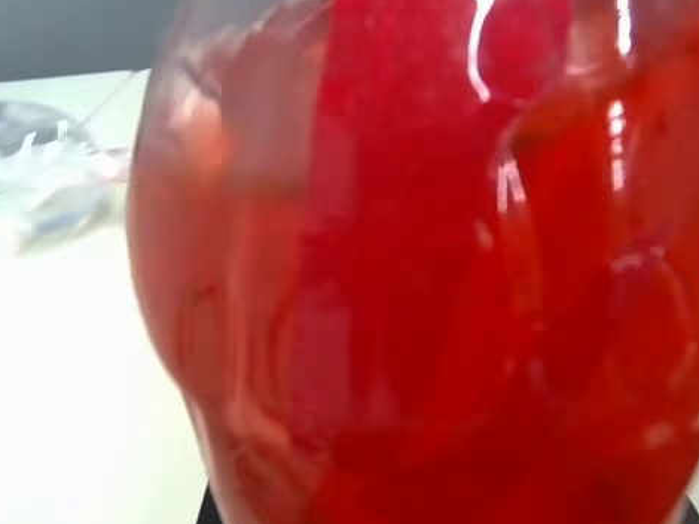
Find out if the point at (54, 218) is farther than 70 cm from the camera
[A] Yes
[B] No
[B] No

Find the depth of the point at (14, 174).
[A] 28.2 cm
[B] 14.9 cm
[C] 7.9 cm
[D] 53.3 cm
[A] 28.2 cm

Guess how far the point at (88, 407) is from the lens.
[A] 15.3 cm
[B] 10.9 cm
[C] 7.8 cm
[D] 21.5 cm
[D] 21.5 cm

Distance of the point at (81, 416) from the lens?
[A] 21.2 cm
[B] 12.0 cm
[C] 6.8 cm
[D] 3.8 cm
[A] 21.2 cm

